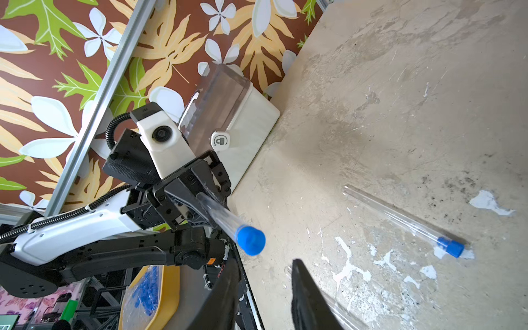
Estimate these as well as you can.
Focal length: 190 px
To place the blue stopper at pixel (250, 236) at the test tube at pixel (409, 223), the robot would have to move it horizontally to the right in the image.
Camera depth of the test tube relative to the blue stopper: farther.
